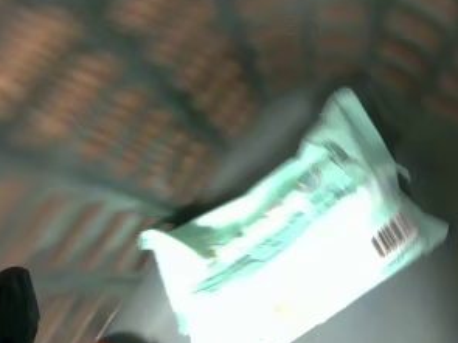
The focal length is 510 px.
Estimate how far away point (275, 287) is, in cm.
24.0
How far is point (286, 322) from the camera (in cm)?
23.8
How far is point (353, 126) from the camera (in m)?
0.248
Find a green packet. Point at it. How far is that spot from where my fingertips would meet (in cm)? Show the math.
Where the fingertips would meet: at (270, 298), depth ≈ 9.5 cm
Green packet: at (269, 264), depth ≈ 24.1 cm
Forward = object depth − fingertip depth = 24.1 − 9.5 = 14.6 cm
Right of the fingertips ≈ -0.2 cm
Down from the fingertips ≈ 3.5 cm
Distance = √(forward² + right² + down²) = √(14.6² + (-0.2)² + 3.5²) = 15.0 cm
